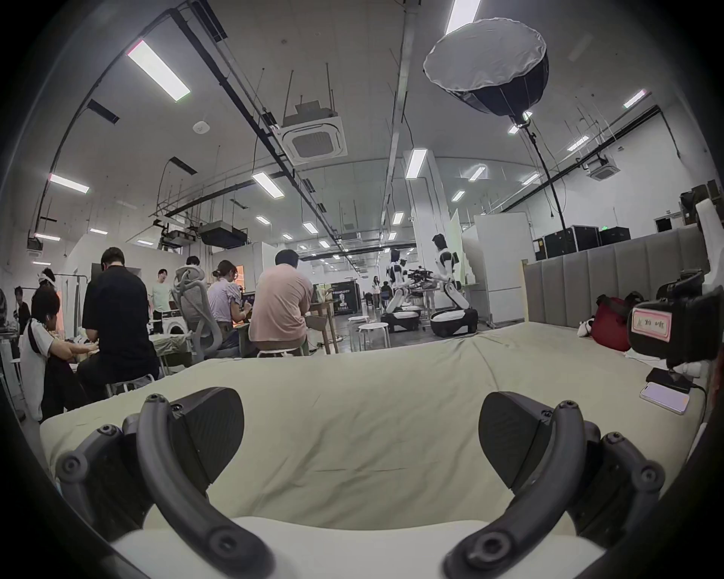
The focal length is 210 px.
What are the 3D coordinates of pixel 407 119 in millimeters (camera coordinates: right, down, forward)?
(1131, -4358, 4276)

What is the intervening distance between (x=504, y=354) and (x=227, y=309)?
1923mm

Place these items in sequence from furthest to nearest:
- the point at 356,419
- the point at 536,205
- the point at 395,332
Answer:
1. the point at 536,205
2. the point at 395,332
3. the point at 356,419

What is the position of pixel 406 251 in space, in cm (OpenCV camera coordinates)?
(159.5, -141.5, 760.2)

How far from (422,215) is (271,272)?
17.524 ft

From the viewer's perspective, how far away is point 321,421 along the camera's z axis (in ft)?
1.436

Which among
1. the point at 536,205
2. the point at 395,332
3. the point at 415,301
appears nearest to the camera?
the point at 395,332

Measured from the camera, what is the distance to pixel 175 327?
6.535ft

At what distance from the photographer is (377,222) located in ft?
26.837

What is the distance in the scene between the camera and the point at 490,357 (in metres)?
0.679

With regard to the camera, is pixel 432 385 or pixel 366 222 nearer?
pixel 432 385

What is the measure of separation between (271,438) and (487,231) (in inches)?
138.86

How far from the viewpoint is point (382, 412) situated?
45.4 centimetres

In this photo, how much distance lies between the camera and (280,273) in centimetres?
150.1

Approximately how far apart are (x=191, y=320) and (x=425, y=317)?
4126mm

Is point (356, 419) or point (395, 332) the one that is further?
point (395, 332)

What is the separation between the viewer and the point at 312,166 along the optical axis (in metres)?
5.854

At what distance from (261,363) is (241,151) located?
5.900 metres

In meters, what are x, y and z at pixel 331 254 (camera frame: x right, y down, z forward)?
(-1.167, -1.341, 7.869)

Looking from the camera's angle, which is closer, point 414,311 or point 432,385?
point 432,385

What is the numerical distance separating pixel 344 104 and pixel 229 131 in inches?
110.42

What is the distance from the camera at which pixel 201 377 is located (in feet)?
2.428

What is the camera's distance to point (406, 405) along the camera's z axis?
47.6 centimetres
